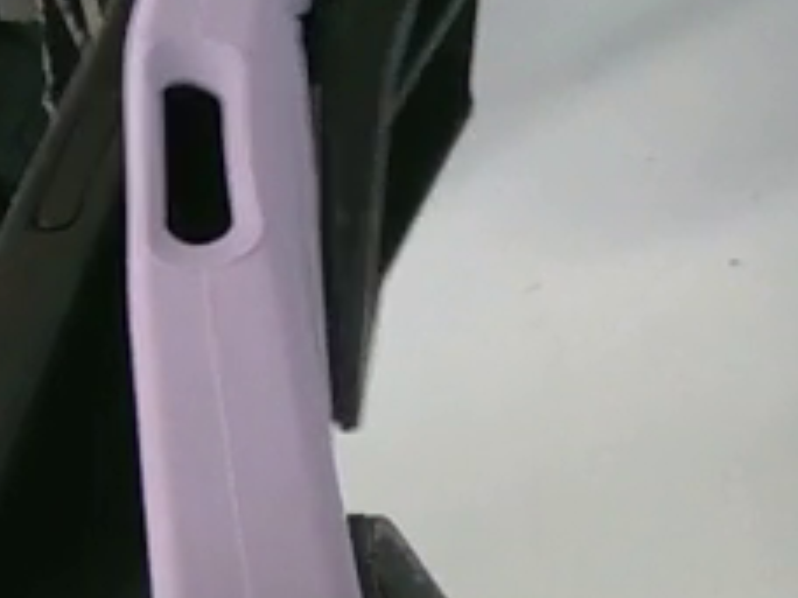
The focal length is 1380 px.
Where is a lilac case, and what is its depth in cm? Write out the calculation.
Pixel: (257, 596)
Edge pixels: (143, 425), (331, 415)
Apparent size = √((331 − 143)² + (425 − 415)²) = 188 px
Real size ≈ 1.2 cm
Distance = focal length × real size / apparent size = 1380 × 1.2 / 188 = 8.8 cm
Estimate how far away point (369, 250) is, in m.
0.168
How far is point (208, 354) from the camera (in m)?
0.091
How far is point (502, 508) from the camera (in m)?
0.426
